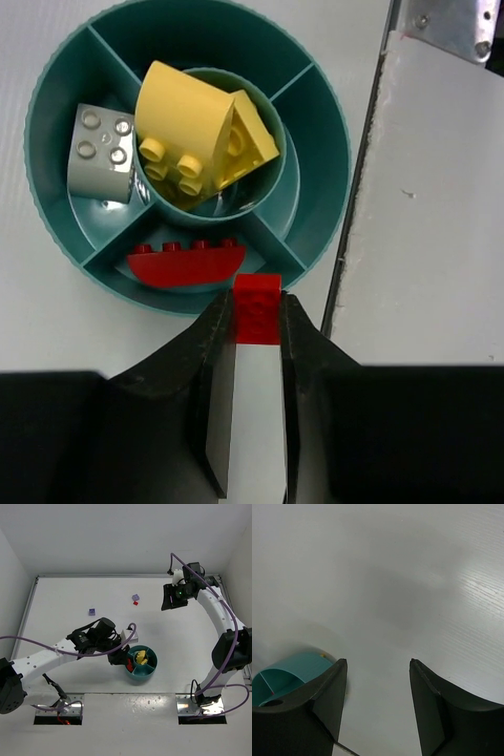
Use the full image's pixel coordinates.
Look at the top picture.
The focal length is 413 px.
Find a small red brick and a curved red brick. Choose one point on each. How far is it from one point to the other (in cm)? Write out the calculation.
Small red brick: pixel (257, 302), depth ≈ 14.1 cm
Curved red brick: pixel (187, 262), depth ≈ 21.8 cm
Offset across the image ≈ 4.2 cm
Depth offset = 21.8 - 14.1 = 7.7 cm
Total distance = √(offset across the image² + depth offset²) = √(4.2² + 7.7²) = 8.8 cm
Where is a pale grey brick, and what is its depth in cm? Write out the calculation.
Pixel: (102, 155)
Opposite edges: (96, 200), (109, 109)
Size in pixels = √((109 - 96)² + (200 - 109)²) = 92 px
Actual size ≈ 4.9 cm
Distance = focal length · actual size / size in pixels = 413 · 4.9 / 92 = 22.0 cm
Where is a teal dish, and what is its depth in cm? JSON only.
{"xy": [317, 136], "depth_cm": 23.1}
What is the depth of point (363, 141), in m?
0.313
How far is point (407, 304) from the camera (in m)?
0.322
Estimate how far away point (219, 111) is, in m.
0.145
